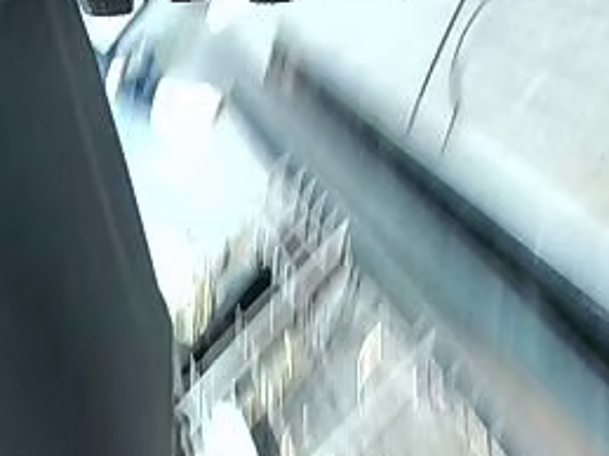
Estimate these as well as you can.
Q: Find out if the point at 17,421 is farther than 1 inch from the camera
Answer yes or no.
A: Yes
Q: Find out if the point at 128,391 is farther than 4 inches from the camera
Answer yes or no.
A: No
Q: Find out if the point at 24,356 is farther than 1.2 inches from the camera
Answer yes or no.
A: Yes
Q: Find out if the point at 95,302 is farther than 4.8 inches from the camera
Answer yes or no.
A: No
Q: Find out if the point at 38,424 is farther than 1.3 inches from the camera
Answer yes or no.
A: Yes
Q: Find out if the point at 71,360 is farther than 6 inches from the camera
Answer yes or no.
A: No
Q: Guess how far the point at 29,410 is from the lens.
A: Around 2.5 inches
